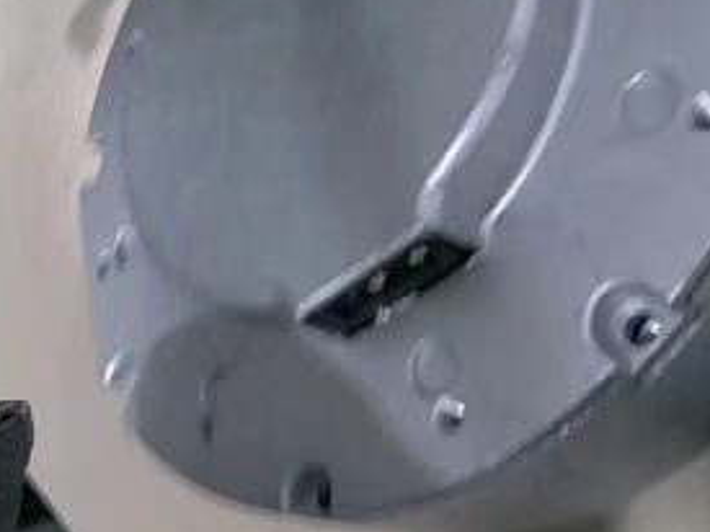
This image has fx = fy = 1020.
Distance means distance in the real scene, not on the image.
Measure the straight-line distance from the spot at pixel x=419, y=174 to the spot at pixel x=517, y=205. Roughly is fine. 1 cm.
I'd like to know the distance between the spot at pixel x=608, y=251 and the spot at pixel x=145, y=344. Roughly is fine. 6 cm.
how far is it the thick cap near x=432, y=158 to the spot at pixel x=311, y=300
Roughly is fine. 2 cm.
In this picture, how far from the camera is the thick cap near x=432, y=158? Roughly is fine. 9 cm.
